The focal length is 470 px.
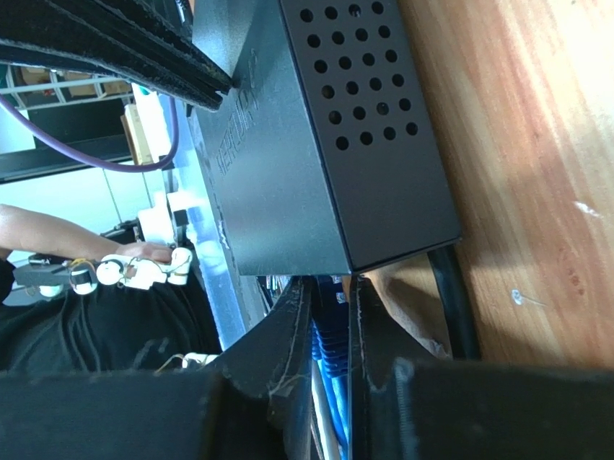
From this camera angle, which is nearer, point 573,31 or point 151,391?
point 151,391

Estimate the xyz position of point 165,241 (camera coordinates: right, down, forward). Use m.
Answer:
(-0.311, 0.027, 1.046)

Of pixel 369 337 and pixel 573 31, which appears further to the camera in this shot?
pixel 369 337

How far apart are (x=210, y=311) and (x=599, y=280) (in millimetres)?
979

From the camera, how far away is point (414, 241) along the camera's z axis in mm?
88

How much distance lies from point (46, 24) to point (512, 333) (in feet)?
0.375

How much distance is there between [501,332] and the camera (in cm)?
9.6

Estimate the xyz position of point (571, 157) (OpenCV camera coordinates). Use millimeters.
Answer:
(41, -11, 70)

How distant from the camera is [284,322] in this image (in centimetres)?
10.2

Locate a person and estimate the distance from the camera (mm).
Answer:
(29, 340), 886 mm

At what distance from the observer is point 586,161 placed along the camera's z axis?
0.222ft

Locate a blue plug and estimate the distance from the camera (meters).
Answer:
(327, 338), 0.133 meters

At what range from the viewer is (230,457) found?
4.7 centimetres

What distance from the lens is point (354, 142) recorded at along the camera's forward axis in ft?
0.287

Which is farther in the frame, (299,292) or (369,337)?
(299,292)

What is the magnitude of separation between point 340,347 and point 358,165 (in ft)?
0.212

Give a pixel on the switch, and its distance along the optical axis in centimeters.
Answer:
[330,137], 8.6 centimeters

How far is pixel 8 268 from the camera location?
0.933m

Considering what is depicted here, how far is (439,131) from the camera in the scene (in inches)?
3.97
